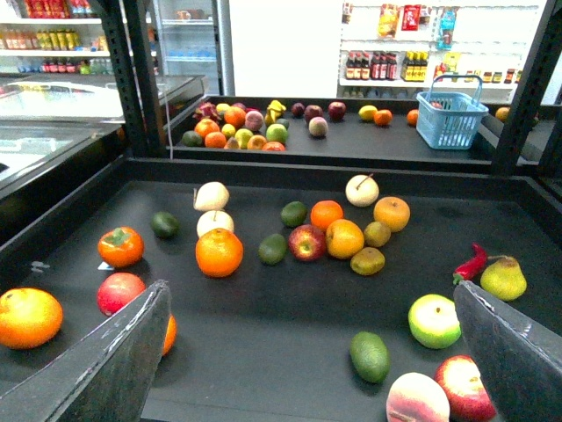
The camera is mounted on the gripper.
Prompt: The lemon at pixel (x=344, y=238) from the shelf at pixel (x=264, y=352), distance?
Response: 0.298 m

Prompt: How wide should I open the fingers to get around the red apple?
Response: 0.081 m

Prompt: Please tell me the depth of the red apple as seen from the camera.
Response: 0.758 m

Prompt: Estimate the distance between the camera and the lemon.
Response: 0.753 m

